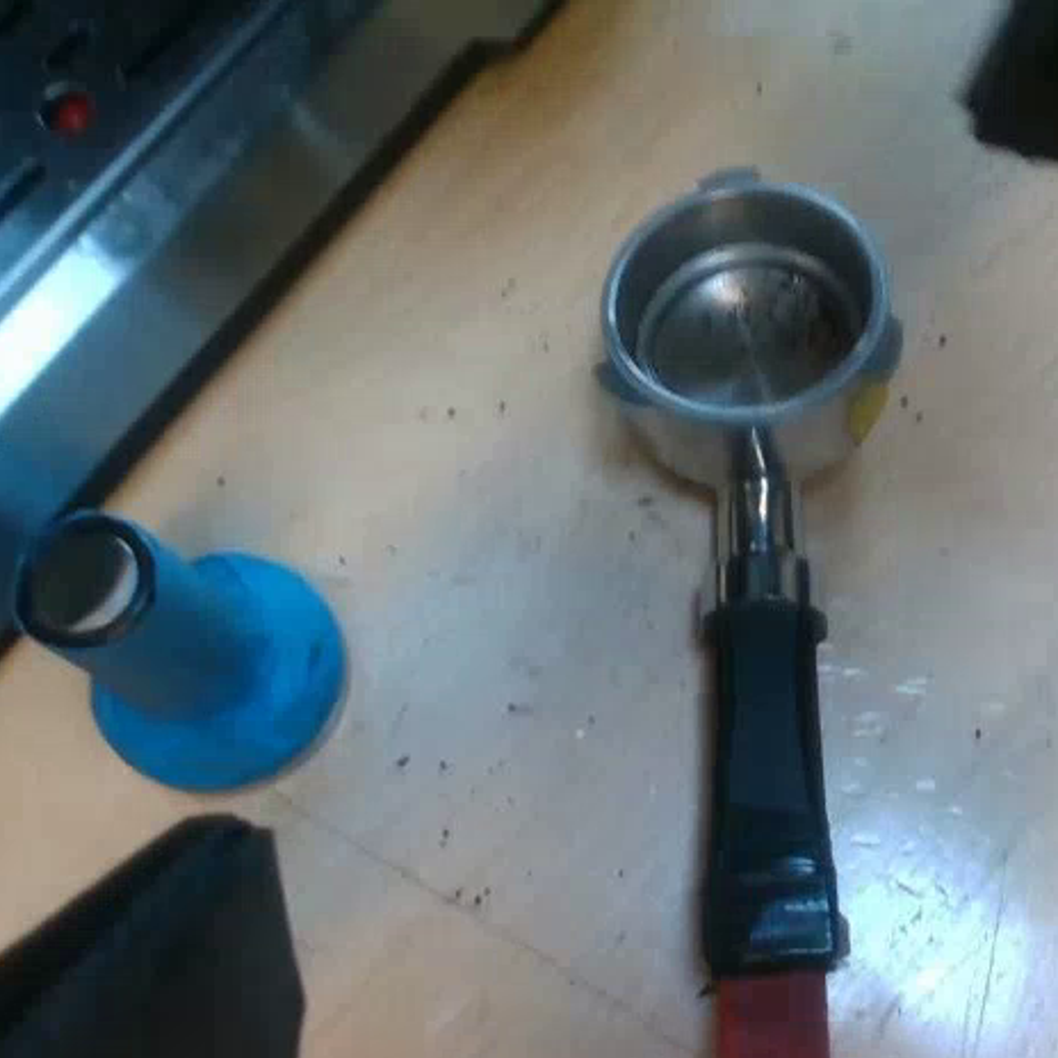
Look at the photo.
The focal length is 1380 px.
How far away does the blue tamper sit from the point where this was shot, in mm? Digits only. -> 254
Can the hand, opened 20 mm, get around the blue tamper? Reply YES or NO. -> NO.
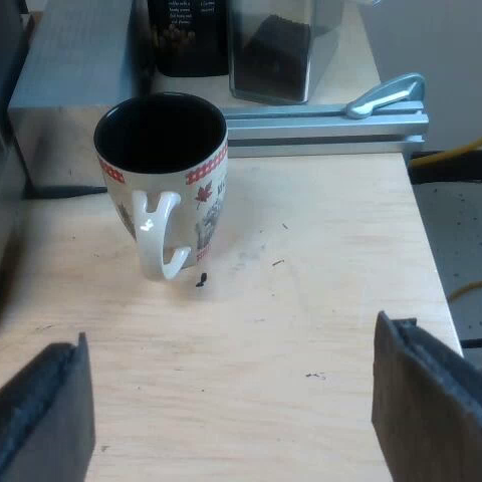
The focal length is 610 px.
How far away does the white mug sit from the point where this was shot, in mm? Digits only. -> 345
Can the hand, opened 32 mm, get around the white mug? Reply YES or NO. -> NO.
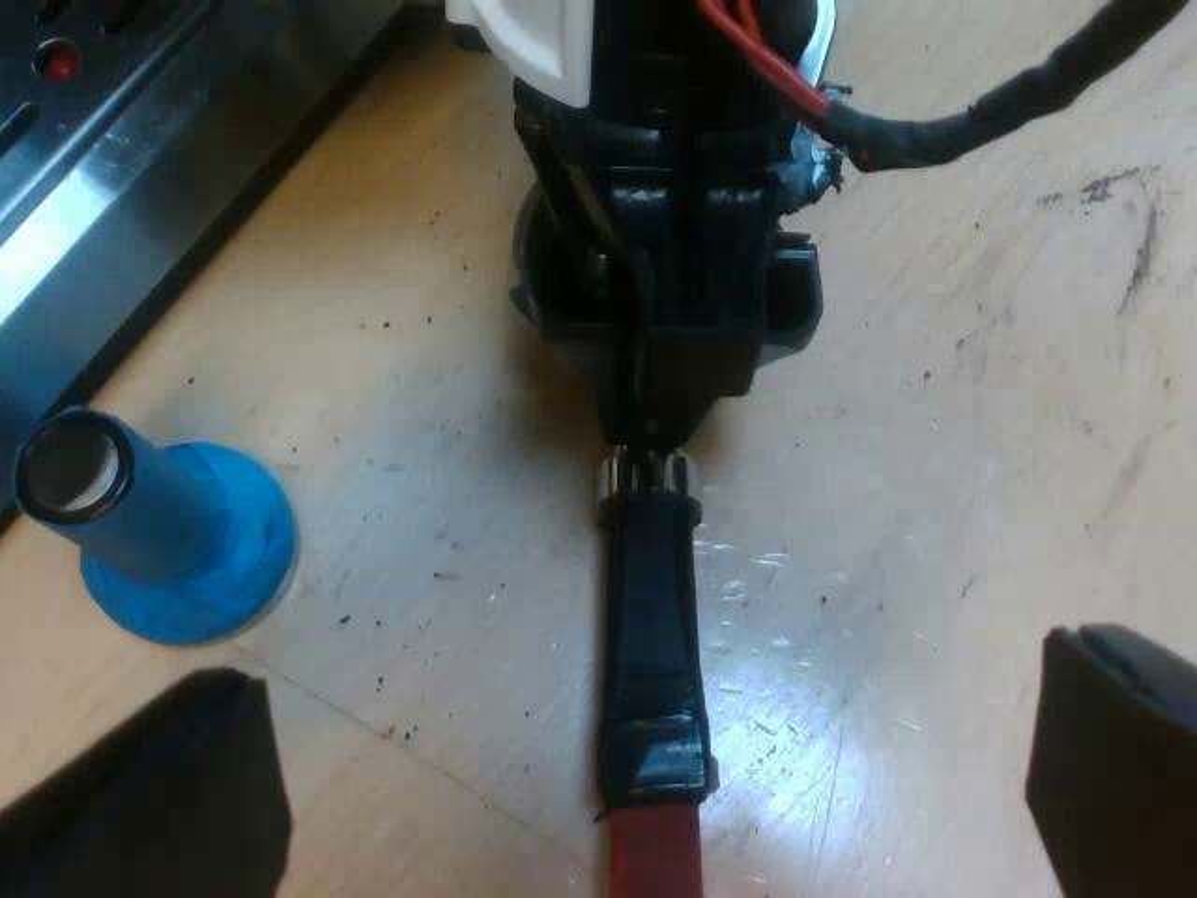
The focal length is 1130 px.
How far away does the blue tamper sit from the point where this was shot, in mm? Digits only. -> 249
